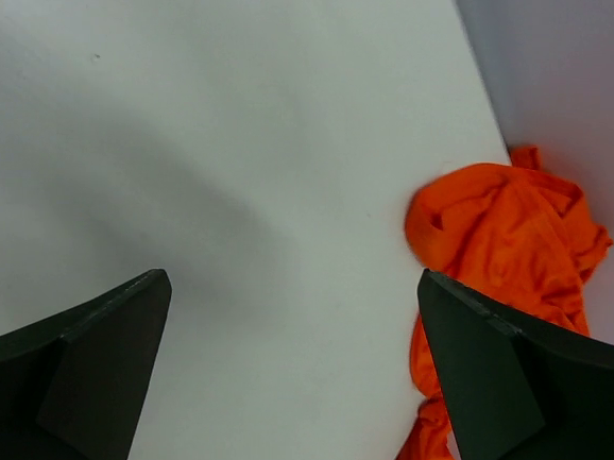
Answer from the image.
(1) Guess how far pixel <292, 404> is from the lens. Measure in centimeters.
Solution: Close to 32.7cm.
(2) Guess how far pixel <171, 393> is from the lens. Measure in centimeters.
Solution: Approximately 24.7cm.
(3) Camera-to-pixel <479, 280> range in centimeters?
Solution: Close to 42.7cm.
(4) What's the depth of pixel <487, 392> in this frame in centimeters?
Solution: Approximately 9.7cm.
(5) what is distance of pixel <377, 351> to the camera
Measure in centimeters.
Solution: Approximately 38.9cm.
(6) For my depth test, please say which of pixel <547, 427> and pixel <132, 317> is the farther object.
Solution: Pixel <132, 317>, I'd say.
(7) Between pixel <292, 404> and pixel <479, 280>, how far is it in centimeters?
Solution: About 22.6cm apart.
